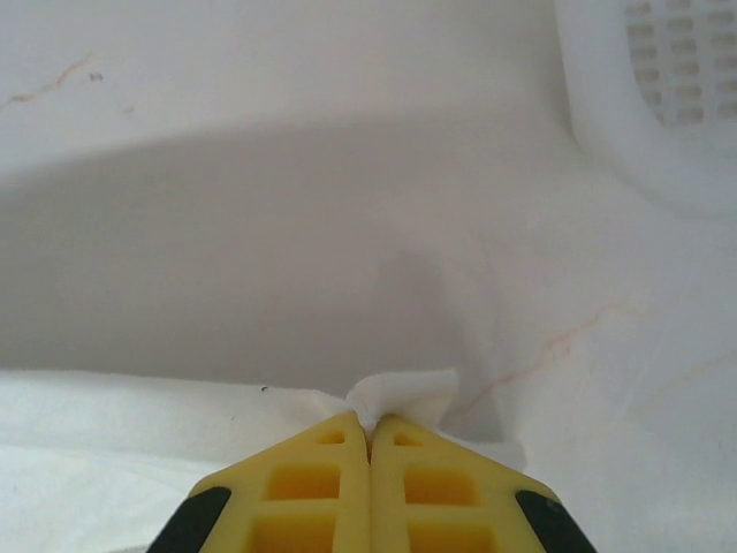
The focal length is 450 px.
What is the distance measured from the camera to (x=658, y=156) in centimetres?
19.3

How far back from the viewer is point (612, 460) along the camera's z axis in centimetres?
19.7

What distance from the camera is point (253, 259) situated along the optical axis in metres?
0.21

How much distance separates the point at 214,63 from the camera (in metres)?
0.21

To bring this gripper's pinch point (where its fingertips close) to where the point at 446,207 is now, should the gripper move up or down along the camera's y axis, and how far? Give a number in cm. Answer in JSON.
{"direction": "up", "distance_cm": 6.4}

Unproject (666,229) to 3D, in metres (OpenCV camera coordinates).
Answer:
(0.130, -0.020, 0.194)

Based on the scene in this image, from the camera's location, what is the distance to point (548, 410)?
19.9 centimetres

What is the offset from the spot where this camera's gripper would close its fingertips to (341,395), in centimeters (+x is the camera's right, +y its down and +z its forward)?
(-1.3, 2.1, 11.5)

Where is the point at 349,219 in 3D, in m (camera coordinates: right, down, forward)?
(-0.008, -0.026, 0.207)

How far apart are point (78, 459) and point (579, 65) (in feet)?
0.97

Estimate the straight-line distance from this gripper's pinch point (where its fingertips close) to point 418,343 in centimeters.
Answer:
11.3

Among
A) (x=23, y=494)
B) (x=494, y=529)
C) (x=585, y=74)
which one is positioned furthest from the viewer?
(x=23, y=494)

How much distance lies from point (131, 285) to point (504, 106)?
0.631ft

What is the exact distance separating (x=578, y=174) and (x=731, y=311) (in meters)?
0.09

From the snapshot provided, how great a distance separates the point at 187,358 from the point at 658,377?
8.37 inches

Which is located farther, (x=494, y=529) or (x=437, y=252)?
(x=437, y=252)

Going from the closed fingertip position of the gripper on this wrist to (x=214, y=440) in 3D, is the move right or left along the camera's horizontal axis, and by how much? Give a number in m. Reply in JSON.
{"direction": "left", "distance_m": 0.072}

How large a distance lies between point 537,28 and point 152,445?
26.0cm

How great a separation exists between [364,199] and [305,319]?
61 mm

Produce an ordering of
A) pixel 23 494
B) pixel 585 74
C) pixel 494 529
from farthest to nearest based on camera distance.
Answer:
pixel 23 494
pixel 585 74
pixel 494 529

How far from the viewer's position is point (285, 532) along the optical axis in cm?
6.1

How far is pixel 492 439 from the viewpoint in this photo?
0.20 meters

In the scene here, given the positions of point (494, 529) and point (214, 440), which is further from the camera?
point (214, 440)

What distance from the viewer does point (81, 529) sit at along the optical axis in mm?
218

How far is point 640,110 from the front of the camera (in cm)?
19.3

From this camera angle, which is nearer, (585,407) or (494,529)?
(494,529)

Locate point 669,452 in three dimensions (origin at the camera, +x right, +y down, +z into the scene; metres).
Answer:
(0.132, 0.076, 0.194)
